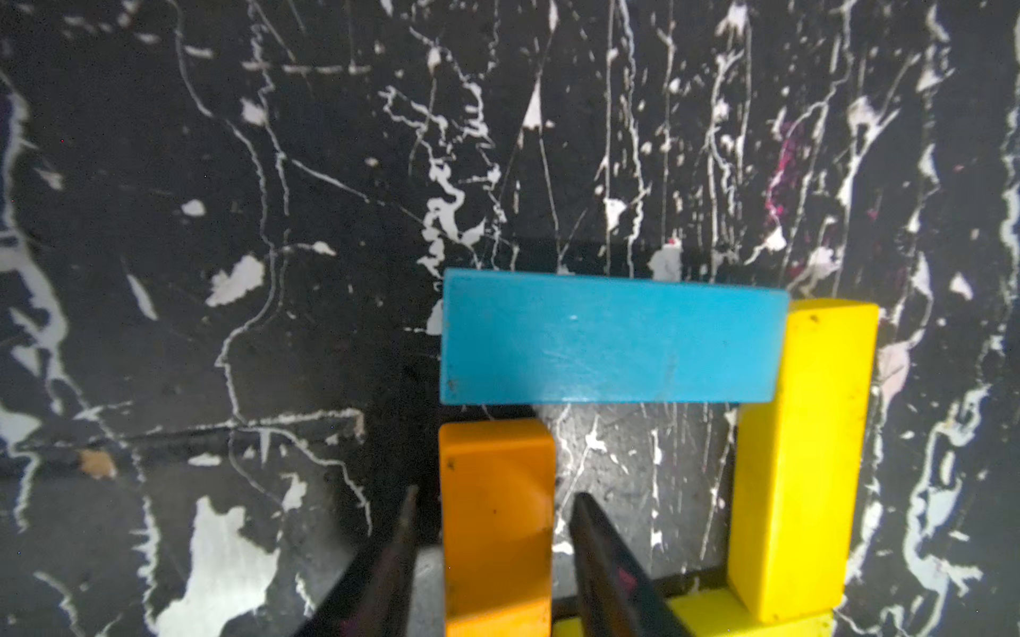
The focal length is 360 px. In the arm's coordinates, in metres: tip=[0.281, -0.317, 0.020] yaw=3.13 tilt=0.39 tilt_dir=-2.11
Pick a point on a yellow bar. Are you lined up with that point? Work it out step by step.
Yellow bar: pixel (798, 434)
Where the gripper would land: (499, 513)
Gap right in the picture ≈ 0.081 m
Gap up in the picture ≈ 0.018 m
Picture right, in the arm's axes = (cos(yaw), sin(yaw)) = (cos(3.13), sin(3.13)) = (-1.000, 0.012)
Picture up, in the arm's axes = (-sin(yaw), cos(yaw)) = (-0.012, -1.000)
Move = gap right × picture right + gap up × picture up = 0.081 × (-1.000, 0.012) + 0.018 × (-0.012, -1.000) = (-0.081, -0.017) m
Target = tip + move = (0.281, -0.317) + (-0.081, -0.017) = (0.200, -0.334) m
Length of the move = √((-0.081)² + (-0.017)²) = 0.083 m
Lined up (within 0.02 m)? 0.083 ≥ 0.02, so no
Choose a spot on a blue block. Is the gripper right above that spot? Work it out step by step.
Blue block: pixel (547, 339)
Where the gripper would land: (499, 513)
Gap right in the picture ≈ 0.010 m
Gap up in the picture ≈ 0.046 m
Picture right, in the arm's axes = (cos(yaw), sin(yaw)) = (cos(3.13), sin(3.13)) = (-1.000, 0.012)
Picture up, in the arm's axes = (-sin(yaw), cos(yaw)) = (-0.012, -1.000)
Move = gap right × picture right + gap up × picture up = 0.010 × (-1.000, 0.012) + 0.046 × (-0.012, -1.000) = (-0.011, -0.046) m
Target = tip + move = (0.281, -0.317) + (-0.011, -0.046) = (0.270, -0.363) m
Length of the move = √((-0.011)² + (-0.046)²) = 0.047 m
Lined up (within 0.02 m)? 0.047 ≥ 0.02, so no
